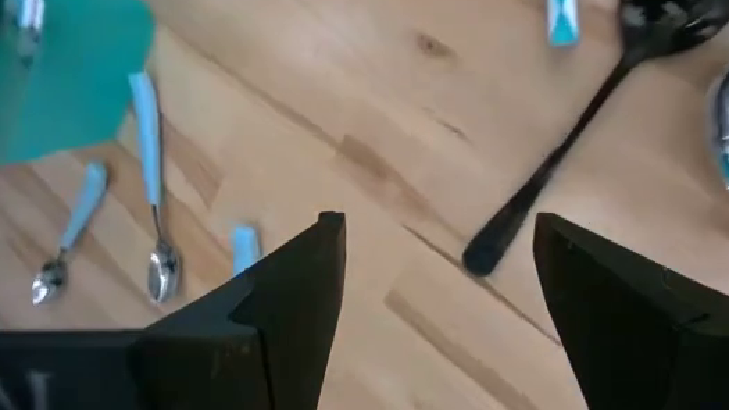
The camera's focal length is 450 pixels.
Sweeping your eyes across from the left edge, would the blue-patterned handle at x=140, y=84 be seen after or before the midpoint? Answer: before
If the gripper needs to reach the blue-patterned handle, does it go right or left from the camera's viewpoint? Answer: left
